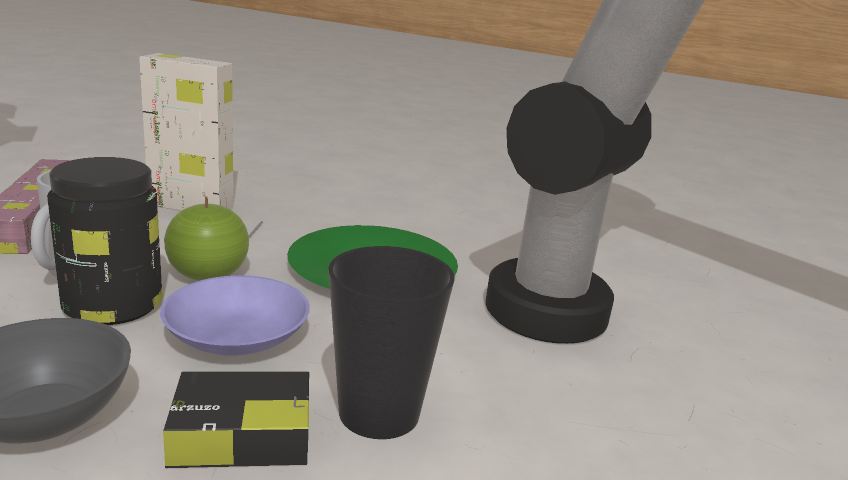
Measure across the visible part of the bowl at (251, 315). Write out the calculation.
Physical span ≈ 11.5 cm
Edges: (160, 315), (307, 315)
Apparent span = 307 - 160 = 147 px
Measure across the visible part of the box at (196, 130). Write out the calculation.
Physical span ≈ 9.9 cm
Edges: (144, 132), (232, 130)
Apparent span = √((232 - 144)² + (132 - 130)²) = 88 px
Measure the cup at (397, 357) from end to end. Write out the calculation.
Physical span ≈ 13.0 cm
Edges: (389, 246), (403, 434)
Apparent span = √((403 - 389)² + (434 - 246)²) = 189 px
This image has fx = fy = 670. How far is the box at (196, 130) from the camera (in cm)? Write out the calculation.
Depth = focal length · physical span / apparent span = 670 · 9.9 / 88 = 75.4 cm
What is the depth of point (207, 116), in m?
0.751
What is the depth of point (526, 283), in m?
0.618
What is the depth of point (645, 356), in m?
0.597
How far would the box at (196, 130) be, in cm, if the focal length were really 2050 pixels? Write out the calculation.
Depth = focal length · physical span / apparent span = 2050 · 9.9 / 88 = 230.6 cm
